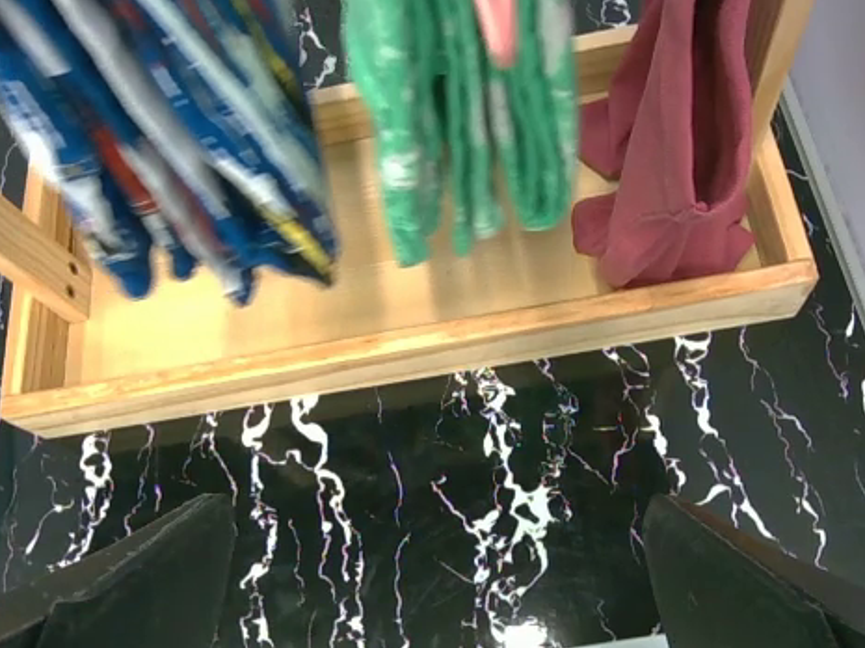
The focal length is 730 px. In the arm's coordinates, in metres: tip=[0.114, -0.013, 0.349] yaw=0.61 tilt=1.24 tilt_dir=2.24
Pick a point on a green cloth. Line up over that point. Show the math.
Green cloth: pixel (393, 27)
Going straight down, the gripper lands at: (530, 634)
Offset right in the image ≈ -0.026 m
Offset up in the image ≈ 0.204 m
Image right, in the arm's axes = (cos(yaw), sin(yaw)) = (cos(0.61), sin(0.61)) = (0.820, 0.573)
Image up, in the arm's axes = (-sin(yaw), cos(yaw)) = (-0.573, 0.820)
Move = offset right × image right + offset up × image up = -0.026 × (0.820, 0.573) + 0.204 × (-0.573, 0.820) = (-0.138, 0.152) m
Goal = tip + move = (0.114, -0.013) + (-0.138, 0.152) = (-0.024, 0.139) m
Distance to move = √((-0.138)² + 0.152²) = 0.205 m
Lined up before the move (within 0.02 m)? 0.205 ≥ 0.02, so no
